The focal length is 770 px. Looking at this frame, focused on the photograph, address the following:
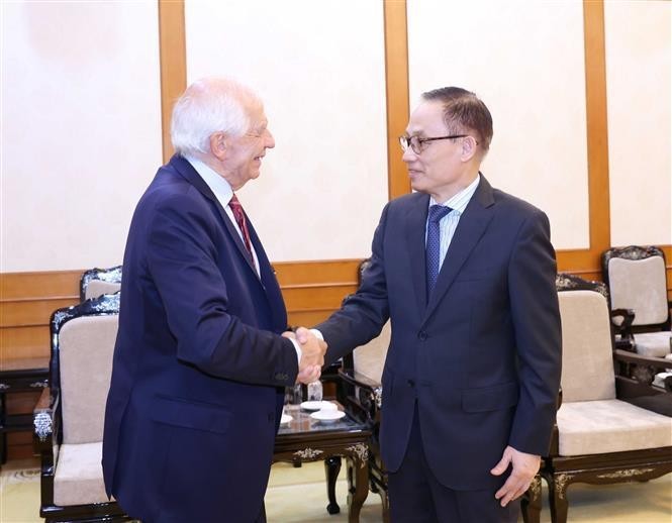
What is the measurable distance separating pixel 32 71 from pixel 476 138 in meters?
3.93

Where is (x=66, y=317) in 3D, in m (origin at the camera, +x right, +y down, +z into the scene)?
(-1.24, 0.26, 3.55)

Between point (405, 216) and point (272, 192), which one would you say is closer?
point (405, 216)

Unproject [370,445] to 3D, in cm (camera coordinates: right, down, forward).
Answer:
(16, 84, 351)

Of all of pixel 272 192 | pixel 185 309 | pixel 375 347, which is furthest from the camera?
pixel 272 192

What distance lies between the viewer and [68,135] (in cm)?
512

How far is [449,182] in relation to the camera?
203 centimetres

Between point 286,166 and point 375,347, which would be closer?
point 375,347

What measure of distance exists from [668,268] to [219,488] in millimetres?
5519

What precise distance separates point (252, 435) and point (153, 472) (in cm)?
23

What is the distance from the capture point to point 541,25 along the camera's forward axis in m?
6.04

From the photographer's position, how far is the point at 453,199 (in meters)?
2.04

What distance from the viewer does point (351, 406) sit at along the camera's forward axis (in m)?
3.78

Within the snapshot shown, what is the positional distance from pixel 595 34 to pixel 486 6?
96 centimetres

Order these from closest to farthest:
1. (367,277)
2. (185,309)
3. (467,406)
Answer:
(185,309), (467,406), (367,277)

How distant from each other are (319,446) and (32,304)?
261 centimetres

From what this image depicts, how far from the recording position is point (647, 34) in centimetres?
630

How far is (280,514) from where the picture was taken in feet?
12.5

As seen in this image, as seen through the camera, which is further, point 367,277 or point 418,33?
point 418,33

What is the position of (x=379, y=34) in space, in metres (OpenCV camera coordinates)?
(0.32, -1.66, 5.64)

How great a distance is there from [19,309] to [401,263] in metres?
3.74

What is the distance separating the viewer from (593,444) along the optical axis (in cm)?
339

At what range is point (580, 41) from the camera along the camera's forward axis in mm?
6137
